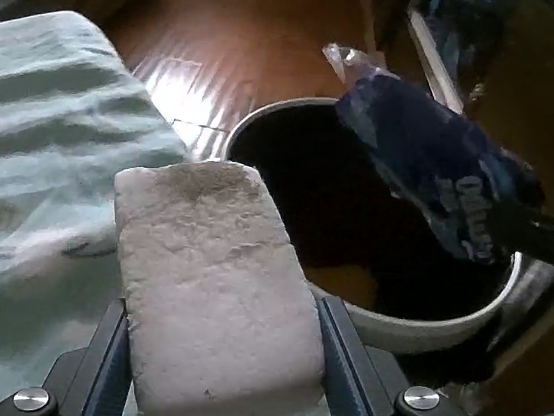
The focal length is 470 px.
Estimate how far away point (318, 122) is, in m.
0.341
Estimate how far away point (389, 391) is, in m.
0.079
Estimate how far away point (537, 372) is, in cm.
39.5
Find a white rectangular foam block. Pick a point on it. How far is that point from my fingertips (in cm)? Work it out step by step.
Where the fingertips would meet: pixel (227, 314), depth ≈ 13.1 cm
White rectangular foam block: pixel (226, 336), depth ≈ 10.3 cm
Forward = object depth - fingertip depth = 10.3 - 13.1 = -2.8 cm
Right of the fingertips ≈ 0.0 cm
Down from the fingertips ≈ -0.2 cm
Distance = √(forward² + right² + down²) = √((-2.8)² + 0.0² + (-0.2)²) = 2.8 cm
